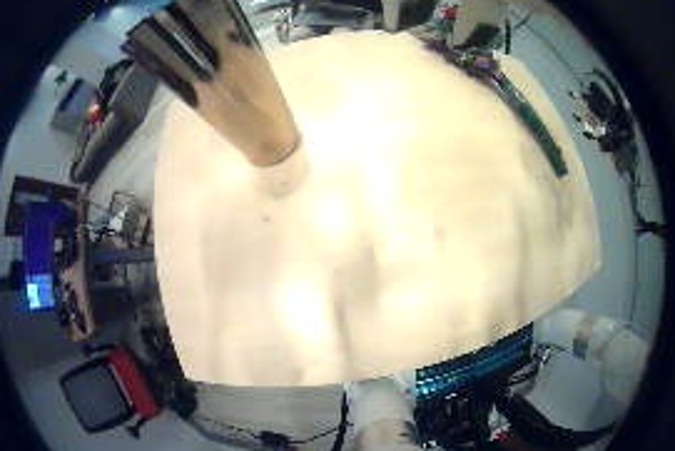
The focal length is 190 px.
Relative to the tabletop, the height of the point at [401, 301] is 0.0 cm.
